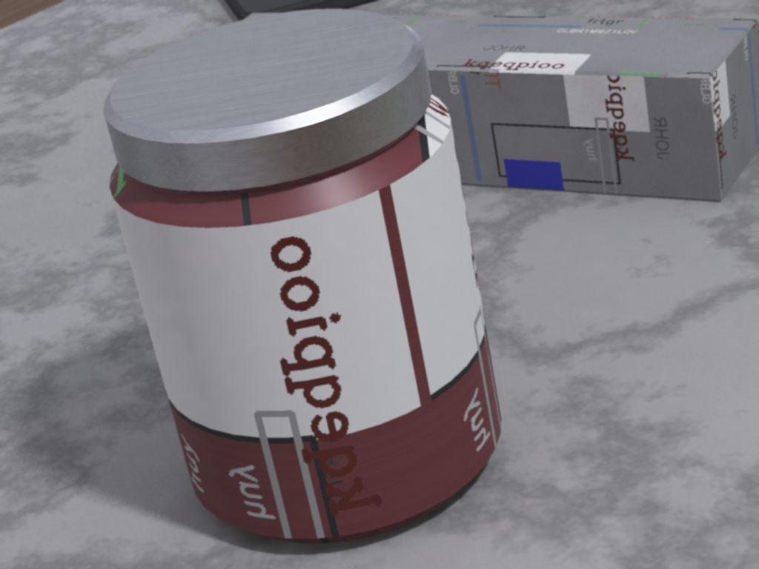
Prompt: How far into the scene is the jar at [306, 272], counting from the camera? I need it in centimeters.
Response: Approx. 35.8 cm.

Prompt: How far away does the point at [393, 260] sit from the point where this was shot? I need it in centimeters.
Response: Approx. 36.5 cm.

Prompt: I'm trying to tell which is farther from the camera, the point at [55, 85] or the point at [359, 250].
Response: The point at [55, 85].

